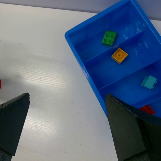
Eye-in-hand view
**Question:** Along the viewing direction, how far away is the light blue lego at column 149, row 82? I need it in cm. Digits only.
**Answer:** 34.2

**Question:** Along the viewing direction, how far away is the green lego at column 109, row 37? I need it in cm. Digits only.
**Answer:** 38.8

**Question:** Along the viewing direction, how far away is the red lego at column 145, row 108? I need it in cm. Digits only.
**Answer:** 34.8

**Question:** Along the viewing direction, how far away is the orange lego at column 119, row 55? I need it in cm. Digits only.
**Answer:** 38.2

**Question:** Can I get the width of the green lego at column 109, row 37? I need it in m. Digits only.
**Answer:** 0.031

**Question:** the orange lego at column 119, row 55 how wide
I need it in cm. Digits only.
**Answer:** 3.3

